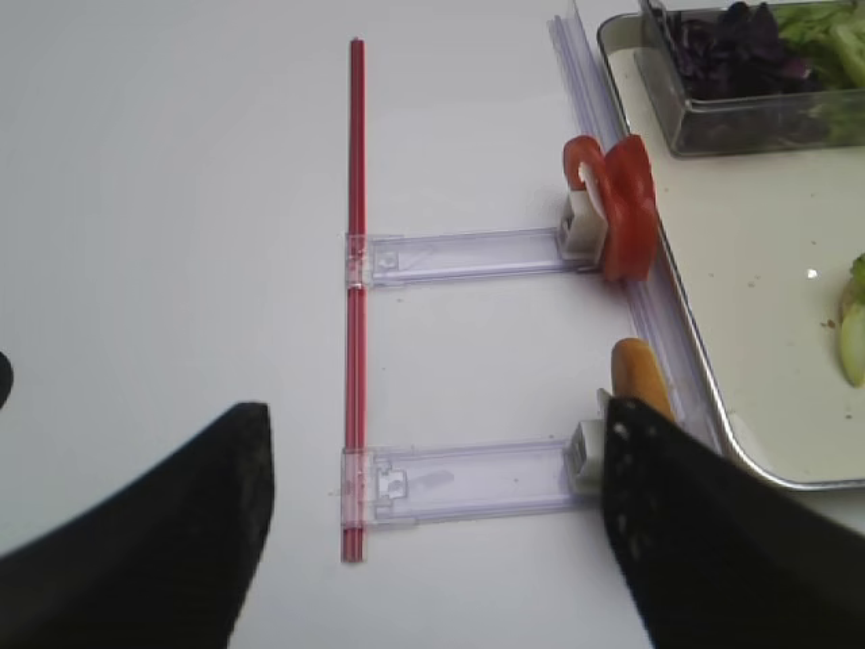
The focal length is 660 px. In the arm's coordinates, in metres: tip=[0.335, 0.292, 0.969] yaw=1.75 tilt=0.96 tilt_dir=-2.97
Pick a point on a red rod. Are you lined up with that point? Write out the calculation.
Red rod: at (356, 364)
Where the gripper would land if lowered vertically: (431, 621)
Error right in the image ~ -0.041 m
Error up in the image ~ 0.130 m
Image right, in the arm's axes = (cos(yaw), sin(yaw)) = (cos(1.75), sin(1.75)) = (-0.178, 0.984)
Image up, in the arm's axes = (-sin(yaw), cos(yaw)) = (-0.984, -0.178)
Move = error right * image right + error up * image up = -0.041 * (-0.178, 0.984) + 0.130 * (-0.984, -0.178) = (-0.121, -0.063) m
Goal = tip + move = (0.335, 0.292) + (-0.121, -0.063) = (0.214, 0.229) m
Length of the move = sqrt((-0.121)**2 + (-0.063)**2) = 0.136 m
Lined up (within 0.02 m)? 0.136 >= 0.02, so no
